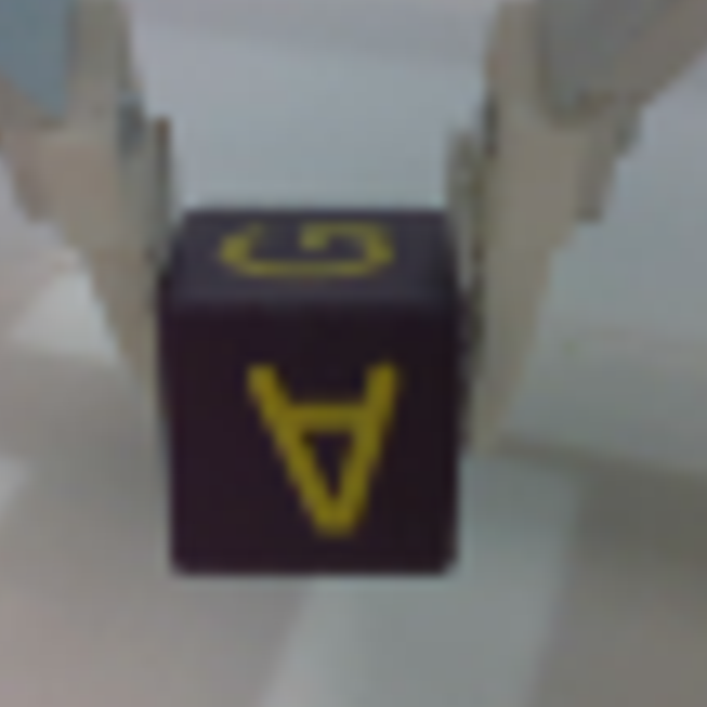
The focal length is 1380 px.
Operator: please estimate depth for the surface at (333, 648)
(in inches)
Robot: Roughly 10.7 inches.
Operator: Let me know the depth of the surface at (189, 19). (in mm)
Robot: Roughly 327 millimeters.
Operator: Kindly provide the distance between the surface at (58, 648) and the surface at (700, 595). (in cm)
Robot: Roughly 13.0 centimeters.
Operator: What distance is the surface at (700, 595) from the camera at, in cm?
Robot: Roughly 28.0 centimeters.
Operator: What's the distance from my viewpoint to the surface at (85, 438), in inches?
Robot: Roughly 12.8 inches.
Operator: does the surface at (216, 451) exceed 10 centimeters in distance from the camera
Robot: Yes.
